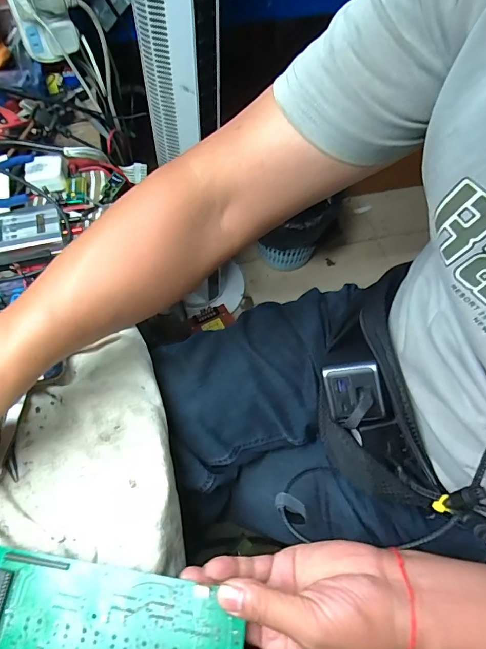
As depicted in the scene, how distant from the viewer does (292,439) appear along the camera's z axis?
46.4 centimetres

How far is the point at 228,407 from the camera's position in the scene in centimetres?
43.1

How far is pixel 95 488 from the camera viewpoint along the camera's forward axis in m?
0.331

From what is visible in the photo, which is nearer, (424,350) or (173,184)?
(173,184)

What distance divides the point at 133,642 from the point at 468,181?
13.92 inches

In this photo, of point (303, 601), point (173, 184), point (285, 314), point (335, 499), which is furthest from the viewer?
point (285, 314)

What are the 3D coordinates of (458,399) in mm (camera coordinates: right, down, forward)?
(156, 56, 311)

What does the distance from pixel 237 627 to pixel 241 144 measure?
332mm

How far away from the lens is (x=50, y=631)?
264mm

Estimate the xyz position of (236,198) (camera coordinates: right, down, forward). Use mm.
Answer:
(-7, -91, 297)

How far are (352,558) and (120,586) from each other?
0.548 ft

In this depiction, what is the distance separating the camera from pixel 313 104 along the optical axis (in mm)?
250

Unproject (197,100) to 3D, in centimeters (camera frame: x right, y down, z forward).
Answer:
(-8.0, -36.6, 66.5)

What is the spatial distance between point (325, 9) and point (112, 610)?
1.051 metres

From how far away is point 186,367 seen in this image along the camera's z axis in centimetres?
43.3

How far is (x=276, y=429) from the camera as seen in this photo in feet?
1.532

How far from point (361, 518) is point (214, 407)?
189 mm

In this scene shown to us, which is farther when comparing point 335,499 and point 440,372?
point 335,499

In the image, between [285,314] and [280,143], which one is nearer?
[280,143]

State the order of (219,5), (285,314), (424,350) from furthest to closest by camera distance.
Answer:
(219,5), (285,314), (424,350)

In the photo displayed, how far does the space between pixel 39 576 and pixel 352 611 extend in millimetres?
220

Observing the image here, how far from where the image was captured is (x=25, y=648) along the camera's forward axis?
0.850 feet

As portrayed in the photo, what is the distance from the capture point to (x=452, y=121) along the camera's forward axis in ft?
0.738
